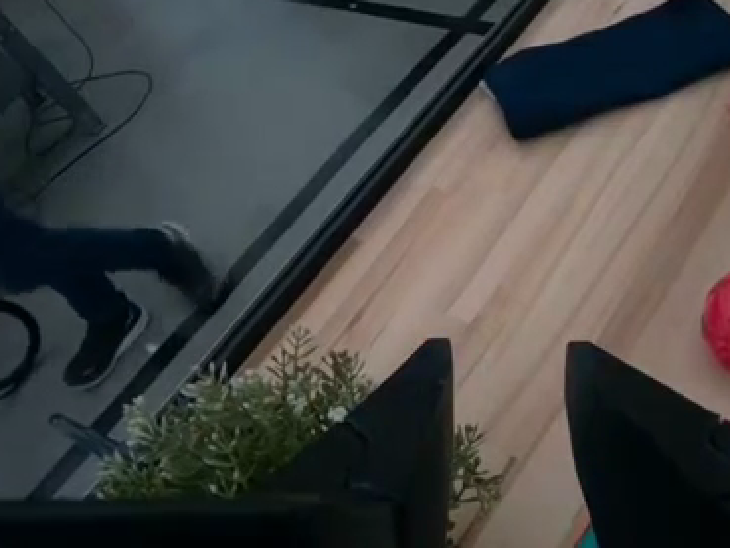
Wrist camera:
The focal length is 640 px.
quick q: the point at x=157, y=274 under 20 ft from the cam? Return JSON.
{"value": true}
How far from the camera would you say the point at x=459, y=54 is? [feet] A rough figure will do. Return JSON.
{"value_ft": 7}
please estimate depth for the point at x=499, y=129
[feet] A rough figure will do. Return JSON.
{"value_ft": 2}
